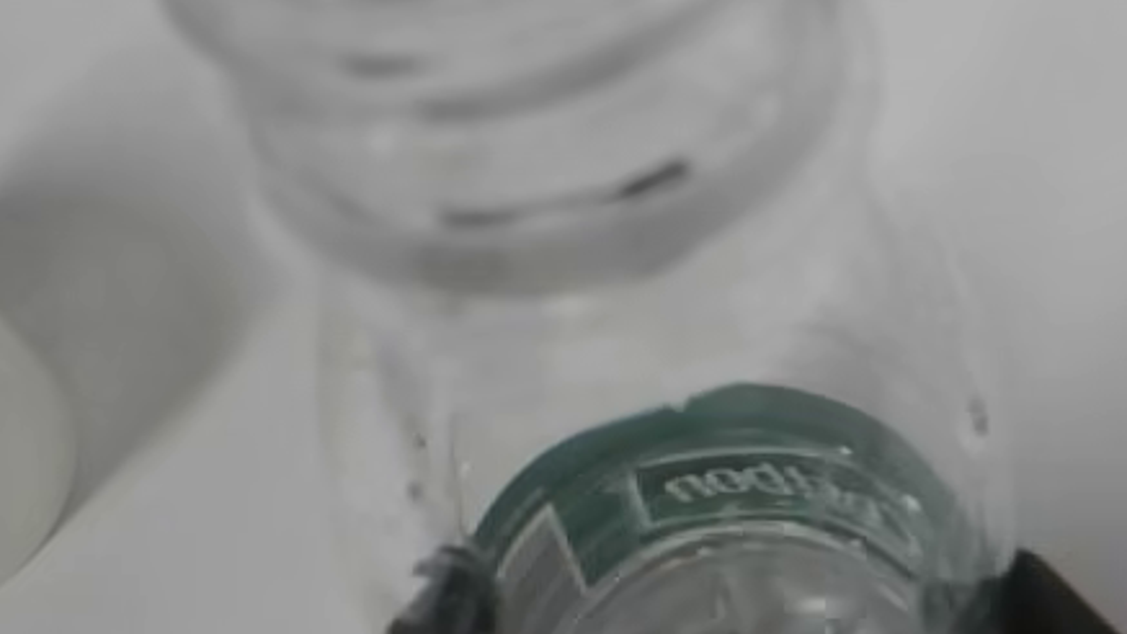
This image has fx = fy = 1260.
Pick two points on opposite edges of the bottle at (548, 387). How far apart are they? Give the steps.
Real span: about 12.7 cm
Endpoints: (329, 452), (950, 269)
Span in pixels = sqrt((950 - 329)^2 + (452 - 269)^2) = 647 px
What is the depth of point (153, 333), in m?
0.26
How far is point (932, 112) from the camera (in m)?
0.27
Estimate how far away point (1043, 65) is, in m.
0.27
